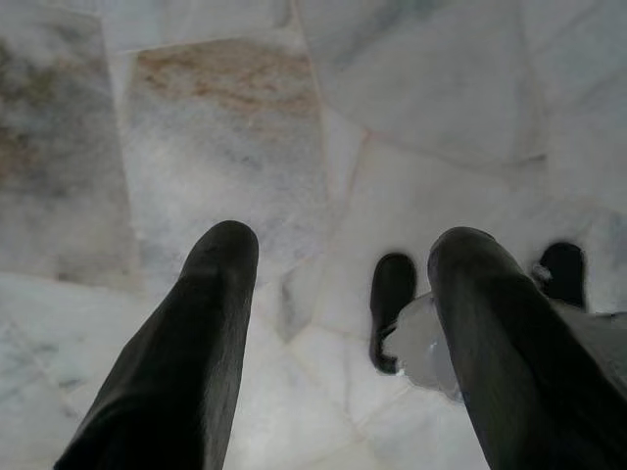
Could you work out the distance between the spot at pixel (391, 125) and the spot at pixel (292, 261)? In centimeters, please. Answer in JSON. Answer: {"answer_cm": 26.1}
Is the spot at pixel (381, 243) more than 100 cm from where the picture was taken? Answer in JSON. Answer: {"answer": false}
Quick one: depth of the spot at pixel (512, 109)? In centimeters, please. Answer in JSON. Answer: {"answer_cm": 60.4}
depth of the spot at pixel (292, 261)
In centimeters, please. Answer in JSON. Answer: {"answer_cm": 63.8}
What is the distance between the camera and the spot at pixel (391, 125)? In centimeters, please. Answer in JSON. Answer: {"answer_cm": 60.8}
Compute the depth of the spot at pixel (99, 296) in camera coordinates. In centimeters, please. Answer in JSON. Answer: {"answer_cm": 65.3}
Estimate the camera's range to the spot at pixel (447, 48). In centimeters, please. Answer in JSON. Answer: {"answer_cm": 59.3}
